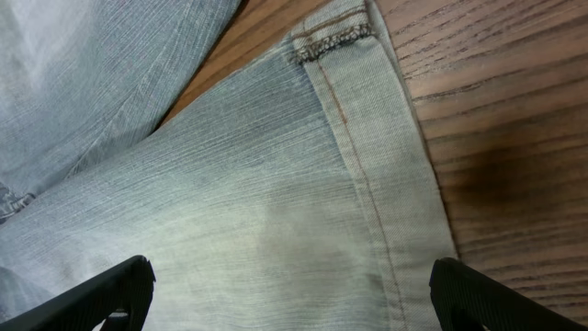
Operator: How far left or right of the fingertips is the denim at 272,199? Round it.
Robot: left by 1 centimeter
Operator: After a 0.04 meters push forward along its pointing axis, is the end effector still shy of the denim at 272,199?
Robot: yes
